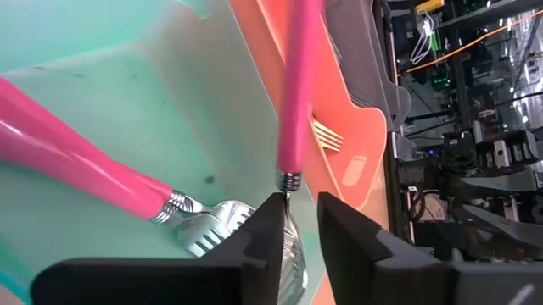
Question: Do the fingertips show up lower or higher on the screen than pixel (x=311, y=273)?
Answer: higher

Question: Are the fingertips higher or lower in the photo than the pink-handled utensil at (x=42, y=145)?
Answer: lower

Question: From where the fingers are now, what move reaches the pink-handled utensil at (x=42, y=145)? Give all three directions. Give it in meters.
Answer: left by 0.108 m, up by 0.020 m, forward by 0.013 m

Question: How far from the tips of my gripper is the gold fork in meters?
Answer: around 0.187 m

